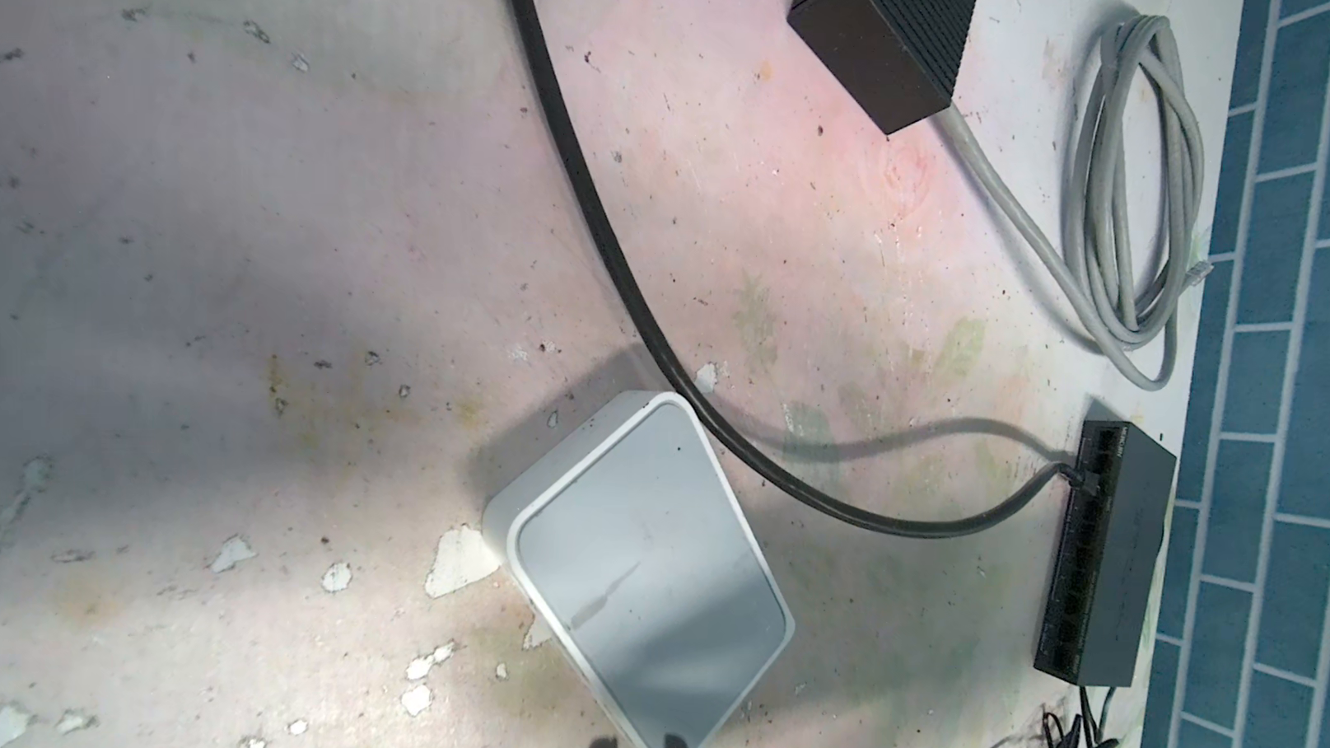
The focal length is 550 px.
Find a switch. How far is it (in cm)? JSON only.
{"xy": [635, 569], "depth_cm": 16.4}
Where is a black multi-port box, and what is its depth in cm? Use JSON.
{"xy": [1104, 561], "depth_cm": 35.4}
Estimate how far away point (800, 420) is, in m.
0.228
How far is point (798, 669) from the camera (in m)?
0.242
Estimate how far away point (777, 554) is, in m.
0.228
